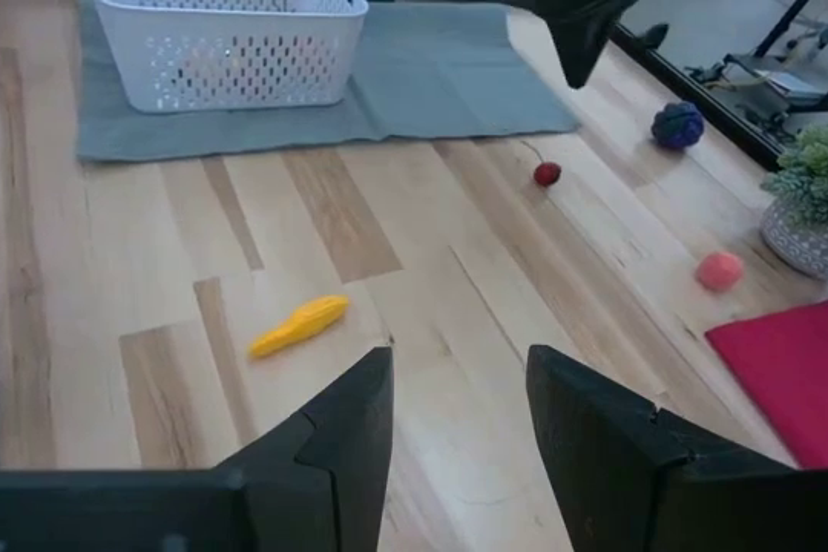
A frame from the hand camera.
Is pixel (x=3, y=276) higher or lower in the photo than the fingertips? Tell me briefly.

In the photo, pixel (x=3, y=276) appears higher than the fingertips.

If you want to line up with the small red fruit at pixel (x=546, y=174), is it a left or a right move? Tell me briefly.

Going by the photo, right.

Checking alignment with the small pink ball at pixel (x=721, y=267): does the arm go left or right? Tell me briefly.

For the small pink ball at pixel (x=721, y=267), it's right.

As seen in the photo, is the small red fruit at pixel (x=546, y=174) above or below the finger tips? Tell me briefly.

In the photo, the small red fruit at pixel (x=546, y=174) is above the finger tips.

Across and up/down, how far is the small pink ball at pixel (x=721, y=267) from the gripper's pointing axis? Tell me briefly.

You'd move 23.8 cm right and 7.6 cm down.

